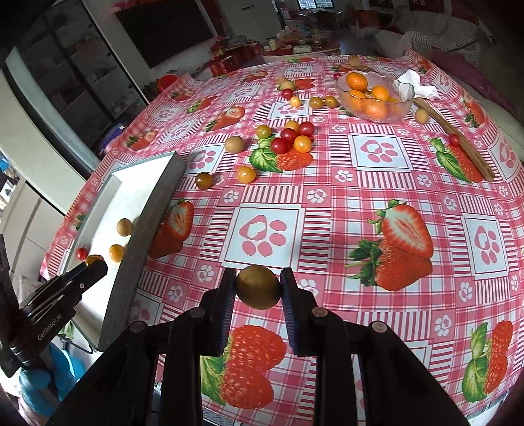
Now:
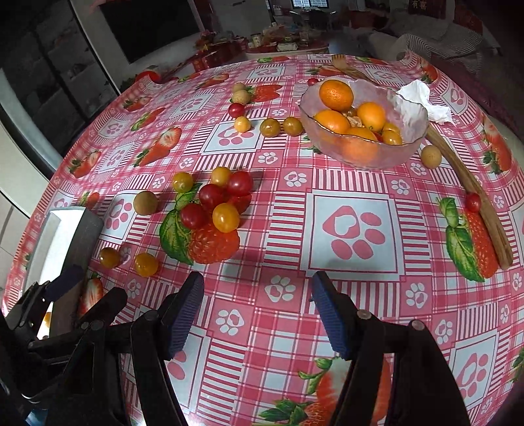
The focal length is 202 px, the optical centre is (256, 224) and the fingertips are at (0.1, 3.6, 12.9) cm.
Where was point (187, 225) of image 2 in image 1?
[275, 151]
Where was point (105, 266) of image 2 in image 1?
[196, 190]
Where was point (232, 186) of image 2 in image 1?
[302, 130]
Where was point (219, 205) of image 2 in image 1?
[299, 137]
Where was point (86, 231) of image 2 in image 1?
[174, 168]
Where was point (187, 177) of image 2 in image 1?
[267, 128]
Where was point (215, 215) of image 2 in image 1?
[296, 143]
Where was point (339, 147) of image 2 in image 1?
[363, 109]
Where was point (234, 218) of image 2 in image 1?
[309, 144]
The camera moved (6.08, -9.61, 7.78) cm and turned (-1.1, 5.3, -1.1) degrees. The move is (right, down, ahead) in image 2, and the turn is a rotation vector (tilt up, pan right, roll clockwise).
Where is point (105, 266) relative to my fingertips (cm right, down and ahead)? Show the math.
In image 1: (196, 190)
Lens distortion: too large to triangulate
Depth ≈ 15.7 cm
Right of the camera ≈ -15.2 cm
Down from the camera ≈ 4.3 cm
From the fingertips = (right, down, depth) − fingertips = (-15.2, 4.3, 15.7) − (0.1, 3.6, 12.9) = (-15.3, 0.7, 2.8) cm
Between the fingers? no
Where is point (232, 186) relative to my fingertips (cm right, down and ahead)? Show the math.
In image 1: (302, 130)
Lens distortion: too large to triangulate
Depth ≈ 16.2 cm
Right of the camera = (x − centre x) × depth / focal length = (232 − 256) × 16.2 / 202 = -1.9 cm
Down from the camera = (y − centre y) × depth / focal length = (186 − 224) × 16.2 / 202 = -3.0 cm
From the fingertips = (right, down, depth) − fingertips = (-1.9, -3.0, 16.2) − (0.1, 3.6, 12.9) = (-2.0, -6.6, 3.3) cm
Between the fingers? no
